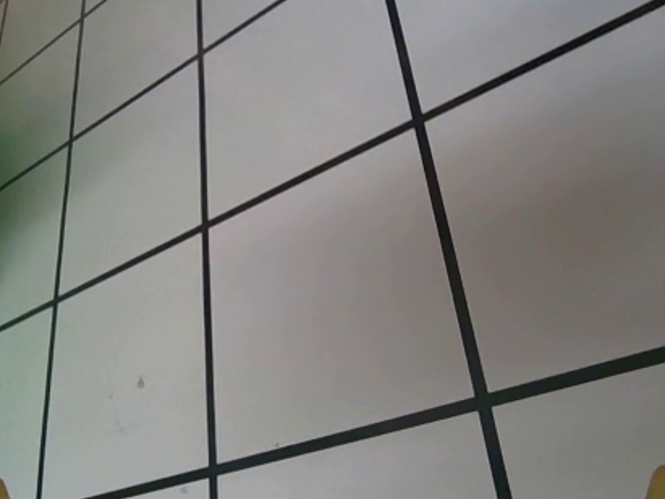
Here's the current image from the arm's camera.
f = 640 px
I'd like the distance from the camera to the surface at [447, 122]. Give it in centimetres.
21.8 centimetres.
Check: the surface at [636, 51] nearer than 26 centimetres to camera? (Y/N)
Y.
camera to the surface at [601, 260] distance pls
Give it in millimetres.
173 millimetres.
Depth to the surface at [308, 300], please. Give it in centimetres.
22.3 centimetres.
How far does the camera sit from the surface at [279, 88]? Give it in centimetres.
27.3 centimetres.
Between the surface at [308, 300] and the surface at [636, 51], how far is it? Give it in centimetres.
12.7 centimetres.
